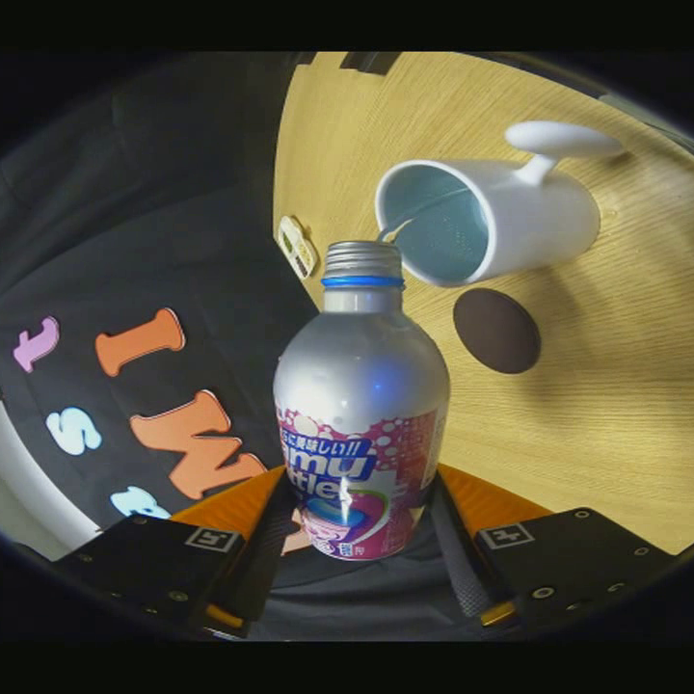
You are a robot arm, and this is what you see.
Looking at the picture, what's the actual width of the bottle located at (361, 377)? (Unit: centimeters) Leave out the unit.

6

